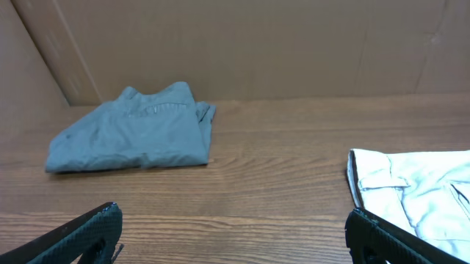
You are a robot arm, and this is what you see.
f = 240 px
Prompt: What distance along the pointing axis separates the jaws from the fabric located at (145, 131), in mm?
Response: 322 millimetres.

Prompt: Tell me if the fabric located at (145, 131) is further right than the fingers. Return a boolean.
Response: False

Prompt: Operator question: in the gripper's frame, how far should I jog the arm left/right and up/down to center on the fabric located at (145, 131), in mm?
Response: Left by 165 millimetres / down by 119 millimetres.

